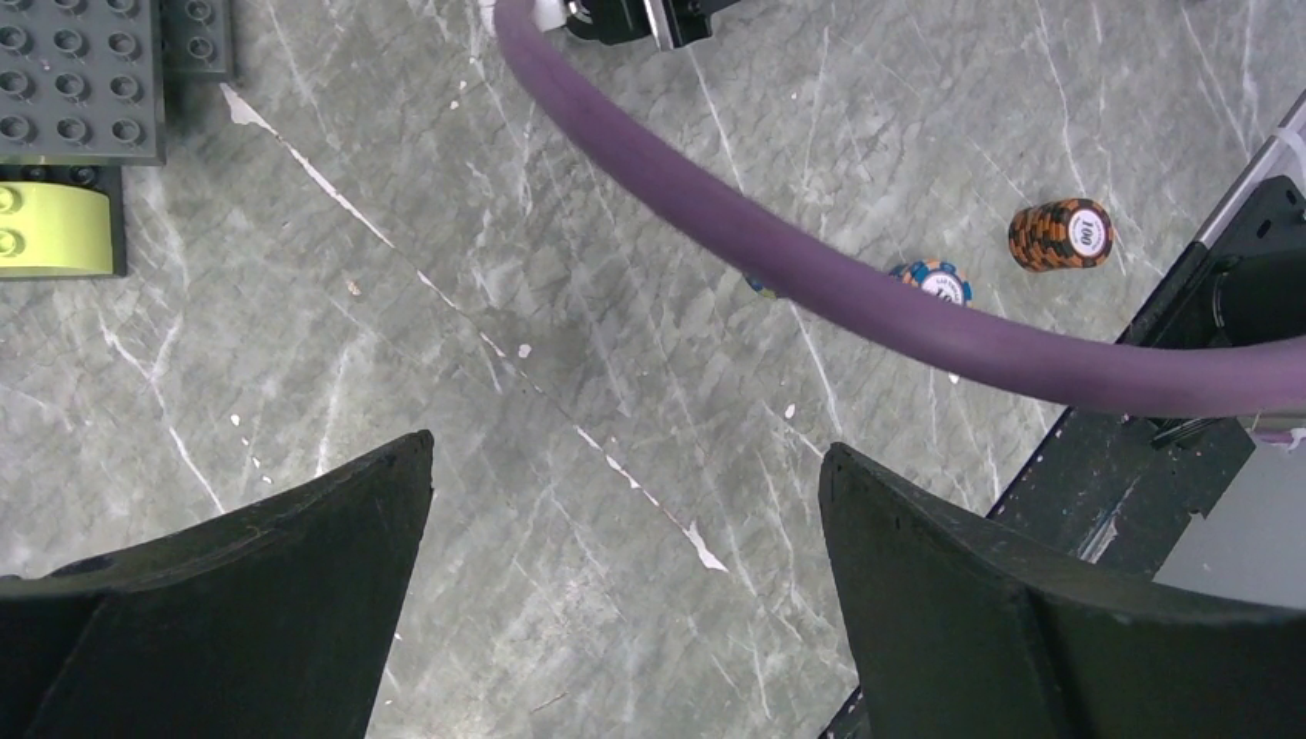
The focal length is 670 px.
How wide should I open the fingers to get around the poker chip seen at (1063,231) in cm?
3.8 centimetres

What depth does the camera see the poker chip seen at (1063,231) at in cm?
37.1 centimetres

